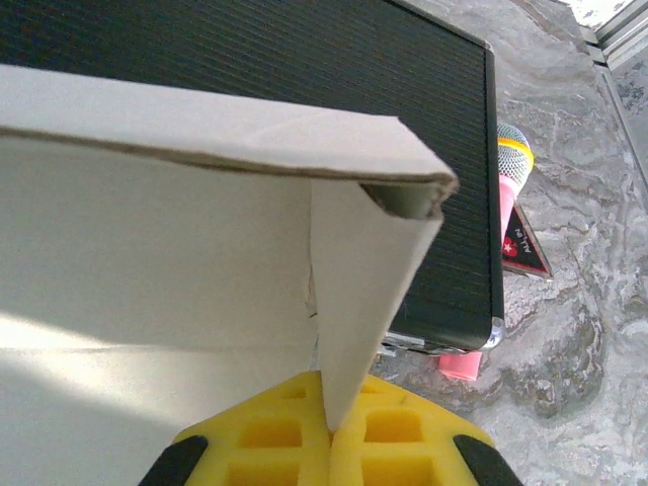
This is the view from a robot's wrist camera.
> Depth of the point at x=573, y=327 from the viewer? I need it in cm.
29.7 cm
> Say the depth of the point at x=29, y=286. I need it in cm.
12.7 cm
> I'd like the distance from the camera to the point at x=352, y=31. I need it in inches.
8.5 in
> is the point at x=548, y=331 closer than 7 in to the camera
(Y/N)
N
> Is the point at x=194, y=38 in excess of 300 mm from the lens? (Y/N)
N
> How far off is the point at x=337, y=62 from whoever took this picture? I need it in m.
0.205 m
